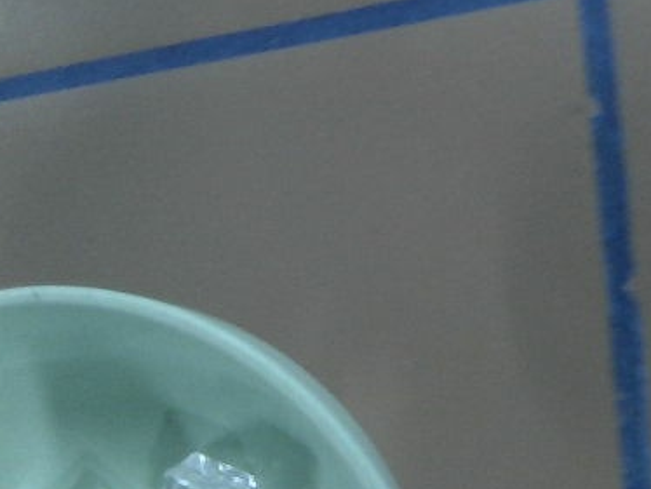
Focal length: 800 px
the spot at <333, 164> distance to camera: 30.4 centimeters
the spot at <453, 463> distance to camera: 28.4 centimeters
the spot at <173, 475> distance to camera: 21.3 centimeters
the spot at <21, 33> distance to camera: 35.7 centimeters
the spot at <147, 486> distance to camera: 21.4 centimeters
